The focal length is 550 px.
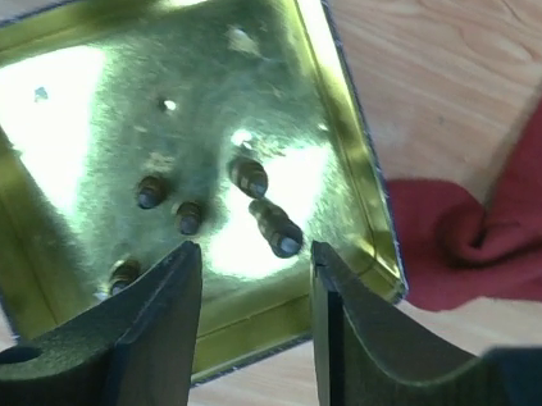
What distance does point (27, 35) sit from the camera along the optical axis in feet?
0.791

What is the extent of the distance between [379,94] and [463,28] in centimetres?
5.8

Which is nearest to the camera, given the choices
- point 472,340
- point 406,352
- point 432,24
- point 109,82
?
point 406,352

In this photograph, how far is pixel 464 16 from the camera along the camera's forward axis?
0.953 feet

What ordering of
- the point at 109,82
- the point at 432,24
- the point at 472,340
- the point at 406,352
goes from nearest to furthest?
the point at 406,352 → the point at 109,82 → the point at 432,24 → the point at 472,340

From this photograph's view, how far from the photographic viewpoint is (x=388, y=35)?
0.941ft

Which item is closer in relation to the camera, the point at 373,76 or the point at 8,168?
the point at 8,168

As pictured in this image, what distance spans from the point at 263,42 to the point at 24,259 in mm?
159

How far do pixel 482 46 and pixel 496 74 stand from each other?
0.018 m

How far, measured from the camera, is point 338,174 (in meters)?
0.292

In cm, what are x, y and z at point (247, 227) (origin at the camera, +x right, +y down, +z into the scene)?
(-1.2, 1.2, 28.9)

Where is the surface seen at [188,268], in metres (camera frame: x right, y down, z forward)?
(-0.018, 0.015, 0.125)

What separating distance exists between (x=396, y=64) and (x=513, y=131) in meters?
0.078

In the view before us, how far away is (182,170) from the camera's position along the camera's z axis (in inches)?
11.03

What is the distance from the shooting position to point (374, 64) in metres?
0.288

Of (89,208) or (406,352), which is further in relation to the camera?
(89,208)

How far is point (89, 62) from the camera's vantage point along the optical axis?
0.265 meters

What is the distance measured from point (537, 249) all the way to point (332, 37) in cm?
14.5

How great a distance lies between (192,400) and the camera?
1.000 ft

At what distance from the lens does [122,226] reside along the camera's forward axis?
28.1cm

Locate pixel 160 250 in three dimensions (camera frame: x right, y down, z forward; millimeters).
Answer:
(-57, 24, 286)

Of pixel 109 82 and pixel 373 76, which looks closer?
pixel 109 82

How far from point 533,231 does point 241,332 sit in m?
0.149
